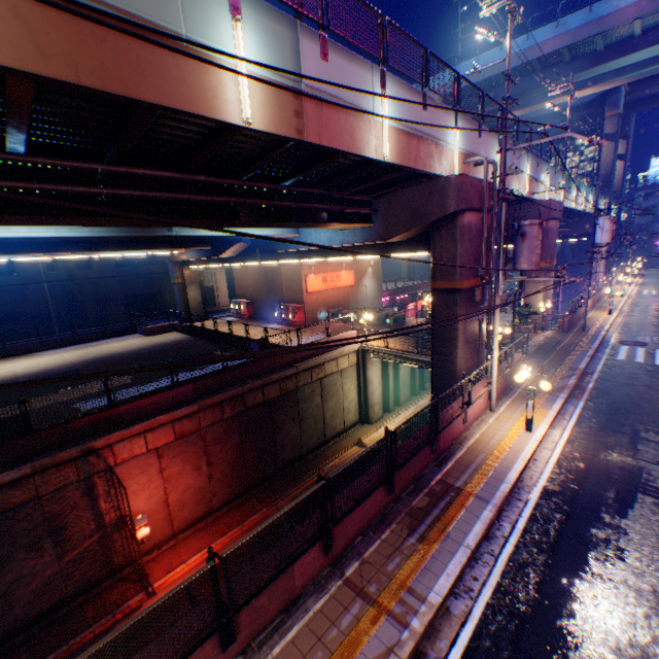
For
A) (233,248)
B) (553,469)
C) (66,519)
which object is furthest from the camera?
(233,248)

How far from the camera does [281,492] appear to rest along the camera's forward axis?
1820cm

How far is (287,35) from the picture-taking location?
7.48 metres

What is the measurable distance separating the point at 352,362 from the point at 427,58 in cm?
1706

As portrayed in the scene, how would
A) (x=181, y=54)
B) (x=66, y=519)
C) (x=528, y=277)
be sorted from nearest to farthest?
(x=181, y=54), (x=528, y=277), (x=66, y=519)

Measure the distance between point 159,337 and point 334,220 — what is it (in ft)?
78.3

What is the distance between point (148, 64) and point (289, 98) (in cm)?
314

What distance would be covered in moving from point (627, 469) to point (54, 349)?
37932 mm

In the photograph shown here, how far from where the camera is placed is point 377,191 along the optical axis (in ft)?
49.2

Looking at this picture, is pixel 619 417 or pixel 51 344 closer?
pixel 619 417

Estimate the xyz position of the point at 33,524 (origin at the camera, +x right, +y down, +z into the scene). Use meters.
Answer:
(-10.61, 6.99, 11.80)

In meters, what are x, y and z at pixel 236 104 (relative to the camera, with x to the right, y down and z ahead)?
(-1.93, -4.66, 6.83)

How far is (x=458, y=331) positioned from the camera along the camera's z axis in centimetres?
1459

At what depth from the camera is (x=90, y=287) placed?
1585 inches

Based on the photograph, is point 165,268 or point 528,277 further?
point 165,268

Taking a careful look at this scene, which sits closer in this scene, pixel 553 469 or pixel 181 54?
pixel 181 54

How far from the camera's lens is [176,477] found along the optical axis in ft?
50.4

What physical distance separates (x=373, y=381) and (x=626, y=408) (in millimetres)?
14108

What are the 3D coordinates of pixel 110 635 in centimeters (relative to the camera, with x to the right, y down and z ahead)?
(-263, 368, 395)

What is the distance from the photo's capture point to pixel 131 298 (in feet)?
148

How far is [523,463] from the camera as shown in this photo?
9.97m

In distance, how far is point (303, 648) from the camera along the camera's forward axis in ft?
18.6

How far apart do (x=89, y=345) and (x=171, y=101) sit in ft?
99.6
